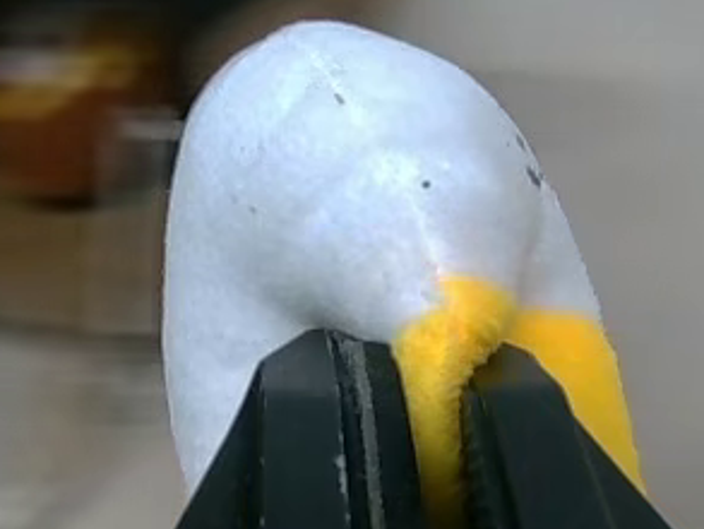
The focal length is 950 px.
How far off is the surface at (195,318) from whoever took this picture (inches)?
4.4 inches or so.
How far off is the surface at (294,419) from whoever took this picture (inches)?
2.7 inches or so.
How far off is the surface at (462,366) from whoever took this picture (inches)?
3.0 inches or so.
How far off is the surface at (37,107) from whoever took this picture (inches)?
8.9 inches or so.
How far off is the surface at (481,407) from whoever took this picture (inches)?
2.8 inches or so.
